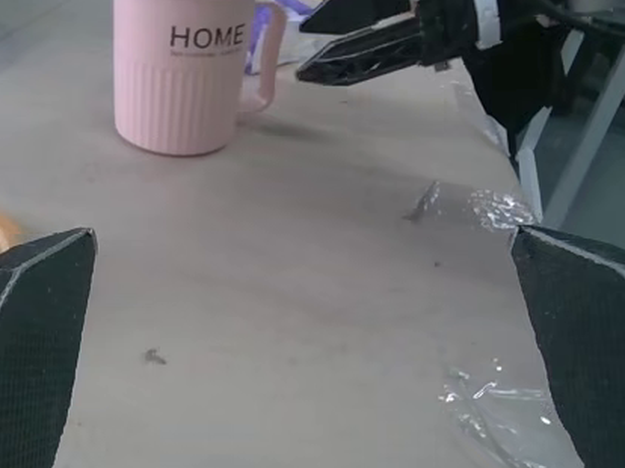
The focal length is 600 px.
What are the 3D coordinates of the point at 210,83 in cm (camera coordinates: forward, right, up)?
(31.3, -5.5, 8.1)

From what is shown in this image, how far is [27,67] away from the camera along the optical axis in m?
0.40

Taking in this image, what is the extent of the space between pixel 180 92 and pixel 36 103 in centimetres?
11.7

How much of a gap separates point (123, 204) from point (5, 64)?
7.89 inches

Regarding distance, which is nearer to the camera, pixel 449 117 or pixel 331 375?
pixel 331 375

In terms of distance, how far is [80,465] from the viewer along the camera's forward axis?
176 mm

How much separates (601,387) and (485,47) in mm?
272

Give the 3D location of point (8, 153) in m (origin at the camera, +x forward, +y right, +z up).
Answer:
(0.307, -0.166, 0.044)

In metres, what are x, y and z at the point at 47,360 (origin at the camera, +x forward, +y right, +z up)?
(0.077, -0.036, -0.017)

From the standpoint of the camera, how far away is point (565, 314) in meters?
0.09

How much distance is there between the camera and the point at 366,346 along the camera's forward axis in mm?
244

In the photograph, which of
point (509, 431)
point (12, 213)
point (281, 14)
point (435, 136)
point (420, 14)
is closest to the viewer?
point (509, 431)

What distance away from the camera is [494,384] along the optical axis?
0.24 metres

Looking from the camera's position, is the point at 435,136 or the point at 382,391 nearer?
the point at 382,391

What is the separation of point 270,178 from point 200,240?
0.242ft

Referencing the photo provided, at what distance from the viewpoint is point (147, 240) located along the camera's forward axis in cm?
26.9

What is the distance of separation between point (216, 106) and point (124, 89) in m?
0.05

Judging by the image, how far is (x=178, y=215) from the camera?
0.29 m

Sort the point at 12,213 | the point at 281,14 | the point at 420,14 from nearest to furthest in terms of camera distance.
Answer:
the point at 12,213
the point at 420,14
the point at 281,14

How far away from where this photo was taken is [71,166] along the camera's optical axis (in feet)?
1.01

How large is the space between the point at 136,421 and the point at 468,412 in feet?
0.40

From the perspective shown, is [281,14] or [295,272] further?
[281,14]

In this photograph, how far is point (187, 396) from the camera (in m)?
0.20
